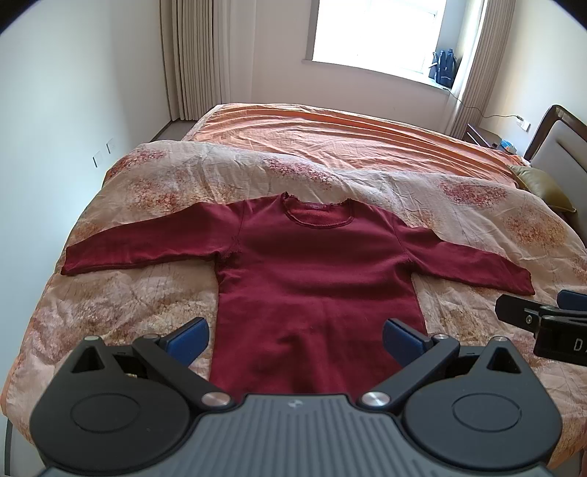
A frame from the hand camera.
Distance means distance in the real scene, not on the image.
> Give me the direct distance from the spot at (302, 327) to the spot at (337, 106).
241.2 centimeters
> How far does the camera sit from the spot at (337, 106)?
228.1 centimeters
> How far back from the lens is the spot at (302, 327)?
44.1 centimeters
> Based on this photo, what's the distance between the spot at (502, 225) and the spot at (259, 65)?
233.4 centimeters
> Give me the range from the camera to the spot at (468, 166).
109.7 centimeters
> Give me the range from the camera to the spot at (259, 65).
201.6 centimeters
> How far into the scene is the spot at (110, 270), counting from the camera?
46.4 centimeters
